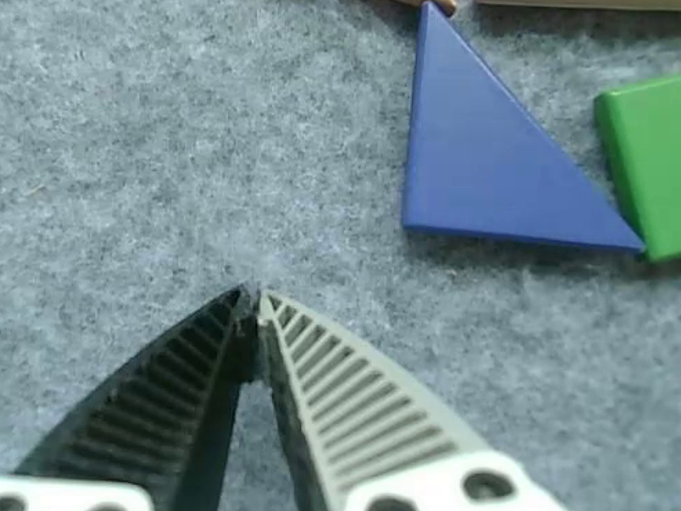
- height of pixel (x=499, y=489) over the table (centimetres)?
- 5.5 cm.
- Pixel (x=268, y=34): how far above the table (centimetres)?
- 0.0 cm.
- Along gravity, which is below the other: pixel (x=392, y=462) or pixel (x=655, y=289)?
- Pixel (x=655, y=289).
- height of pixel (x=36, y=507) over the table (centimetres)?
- 6.3 cm.
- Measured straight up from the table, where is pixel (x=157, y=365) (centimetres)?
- 3.2 cm.
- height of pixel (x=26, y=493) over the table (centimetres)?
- 6.1 cm.
